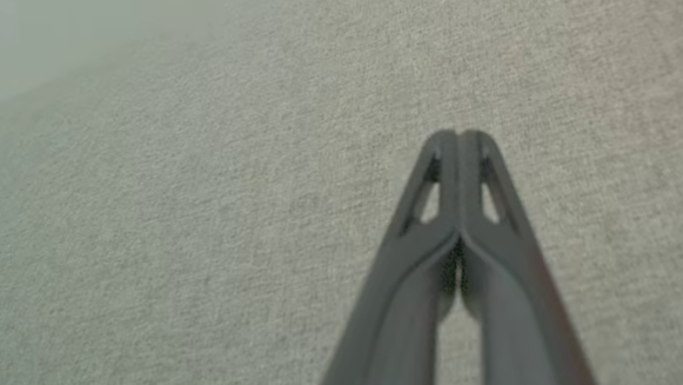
What distance is point (637, 285) from the camera at (cm)? Reply in plain English. I'd say 13.1cm.
distance from camera to point (337, 126) (cm)? Reply in plain English. Its depth is about 23.2cm.
Less than 10cm between the lens and point (178, 214)? Write 1 for yes and 0 for no. 0
At what distance from the camera does point (561, 373) appear (cm)? Reply in plain English. About 6.0cm from the camera.
How far off is point (174, 47) from whoever took this picture (cm)? Reply in plain English. The depth is 39.5cm.
What's the spatial distance between point (178, 214) and point (314, 171) (cm)? Reply in plain English. About 6.5cm, straight-line.
From the camera, how far is point (206, 28) (cm)? Reply in plain English. Roughly 38.7cm from the viewpoint.
How far does point (314, 171) lie from the point of view of this shot (cm)? Reply in plain English. Maybe 22.3cm.
